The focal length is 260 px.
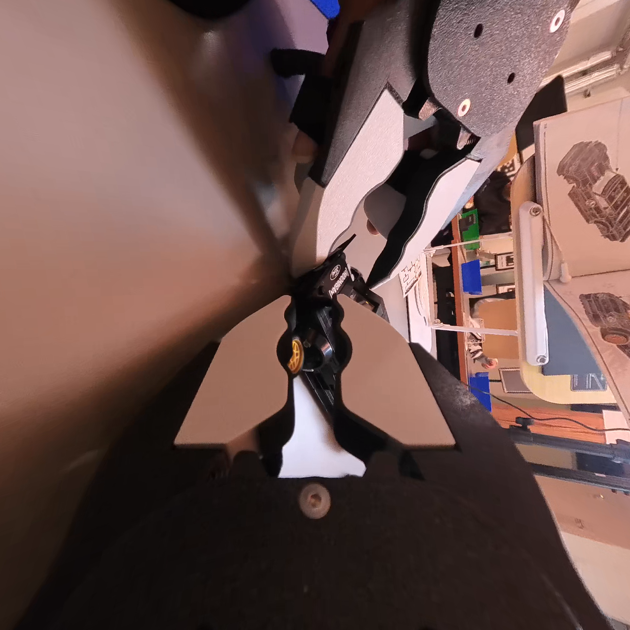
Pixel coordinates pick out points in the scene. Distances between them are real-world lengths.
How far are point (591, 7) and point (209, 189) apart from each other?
5.615 metres

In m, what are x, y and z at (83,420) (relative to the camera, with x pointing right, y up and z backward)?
(-0.067, -0.031, -0.077)

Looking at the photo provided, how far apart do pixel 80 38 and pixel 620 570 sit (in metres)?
5.617

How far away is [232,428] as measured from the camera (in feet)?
0.218

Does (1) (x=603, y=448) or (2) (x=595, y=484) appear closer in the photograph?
(1) (x=603, y=448)

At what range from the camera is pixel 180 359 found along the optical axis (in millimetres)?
102

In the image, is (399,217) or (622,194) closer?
(399,217)

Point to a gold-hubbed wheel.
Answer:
(296, 352)

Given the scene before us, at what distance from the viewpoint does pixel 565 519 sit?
357.0 centimetres

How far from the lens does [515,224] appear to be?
34.5 centimetres

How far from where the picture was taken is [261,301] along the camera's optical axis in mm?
141

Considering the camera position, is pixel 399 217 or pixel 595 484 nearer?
pixel 399 217

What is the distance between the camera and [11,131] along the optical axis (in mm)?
68

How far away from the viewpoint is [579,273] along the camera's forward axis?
1.062 ft

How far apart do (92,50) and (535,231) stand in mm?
417

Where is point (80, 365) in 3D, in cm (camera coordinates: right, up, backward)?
(-6.8, -1.5, -7.7)

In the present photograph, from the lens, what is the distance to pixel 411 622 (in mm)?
37

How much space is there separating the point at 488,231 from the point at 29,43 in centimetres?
244.2
